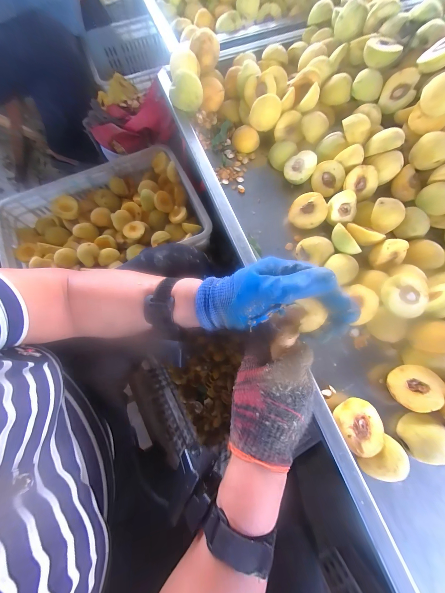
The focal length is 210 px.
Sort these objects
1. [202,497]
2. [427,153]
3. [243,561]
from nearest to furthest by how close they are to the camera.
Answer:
[243,561] < [202,497] < [427,153]

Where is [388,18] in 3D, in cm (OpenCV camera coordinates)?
(31.8, -53.4, 40.3)

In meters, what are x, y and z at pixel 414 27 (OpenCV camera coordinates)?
(0.349, -0.490, 0.382)

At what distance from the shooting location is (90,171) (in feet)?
2.00

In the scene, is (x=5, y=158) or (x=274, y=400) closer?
(x=274, y=400)

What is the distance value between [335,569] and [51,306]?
0.88m

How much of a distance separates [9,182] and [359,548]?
5.851 feet

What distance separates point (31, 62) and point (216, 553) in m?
1.11

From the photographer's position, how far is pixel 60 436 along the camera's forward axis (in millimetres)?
222

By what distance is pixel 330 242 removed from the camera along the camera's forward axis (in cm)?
36.0

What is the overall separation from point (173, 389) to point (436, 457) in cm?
56.7

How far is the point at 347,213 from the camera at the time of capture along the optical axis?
378 mm

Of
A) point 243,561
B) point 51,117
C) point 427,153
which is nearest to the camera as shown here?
point 243,561

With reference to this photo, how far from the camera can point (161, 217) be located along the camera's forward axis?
609 millimetres

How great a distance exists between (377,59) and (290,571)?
2.585ft

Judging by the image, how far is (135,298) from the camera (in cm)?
24.6

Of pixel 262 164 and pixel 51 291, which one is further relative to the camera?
pixel 262 164

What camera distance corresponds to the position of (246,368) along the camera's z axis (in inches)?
8.62

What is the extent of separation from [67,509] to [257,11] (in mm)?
1009

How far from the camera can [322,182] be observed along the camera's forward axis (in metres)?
0.40

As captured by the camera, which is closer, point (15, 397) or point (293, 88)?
point (15, 397)

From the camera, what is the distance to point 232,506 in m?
0.18

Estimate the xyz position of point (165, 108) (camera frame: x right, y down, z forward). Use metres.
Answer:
(-0.162, -0.537, 0.599)
